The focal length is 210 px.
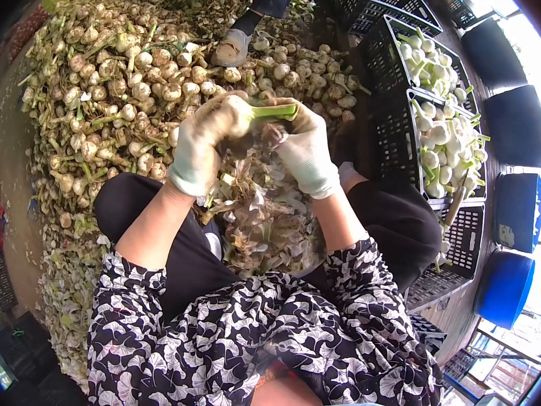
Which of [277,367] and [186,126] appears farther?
[186,126]

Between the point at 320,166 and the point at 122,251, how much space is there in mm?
276

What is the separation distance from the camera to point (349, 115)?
0.59 m

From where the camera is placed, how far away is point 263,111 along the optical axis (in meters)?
0.23

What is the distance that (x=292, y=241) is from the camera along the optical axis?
0.60m

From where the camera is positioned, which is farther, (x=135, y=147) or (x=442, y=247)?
(x=442, y=247)

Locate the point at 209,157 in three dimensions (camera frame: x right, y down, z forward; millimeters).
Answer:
(-65, -48, 213)

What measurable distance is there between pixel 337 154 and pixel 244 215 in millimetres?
338

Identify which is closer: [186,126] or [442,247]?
[186,126]

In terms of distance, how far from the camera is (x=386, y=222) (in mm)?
351

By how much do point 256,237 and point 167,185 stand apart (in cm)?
39.3

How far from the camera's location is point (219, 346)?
0.555 feet

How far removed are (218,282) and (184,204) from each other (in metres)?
0.18

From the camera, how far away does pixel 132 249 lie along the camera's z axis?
22.0 centimetres

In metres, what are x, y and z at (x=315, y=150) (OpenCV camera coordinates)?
(0.051, -0.060, 0.230)

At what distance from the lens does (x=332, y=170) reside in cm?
25.2

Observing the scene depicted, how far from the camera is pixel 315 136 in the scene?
22.7 cm

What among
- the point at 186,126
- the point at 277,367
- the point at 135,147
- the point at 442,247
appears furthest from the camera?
the point at 442,247

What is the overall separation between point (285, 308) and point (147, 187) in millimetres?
265

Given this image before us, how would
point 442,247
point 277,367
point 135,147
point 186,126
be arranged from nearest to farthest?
point 277,367, point 186,126, point 135,147, point 442,247

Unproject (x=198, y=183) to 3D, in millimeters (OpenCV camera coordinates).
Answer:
(-82, -22, 230)

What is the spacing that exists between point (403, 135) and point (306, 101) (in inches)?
12.81

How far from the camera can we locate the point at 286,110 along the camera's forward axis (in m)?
0.22
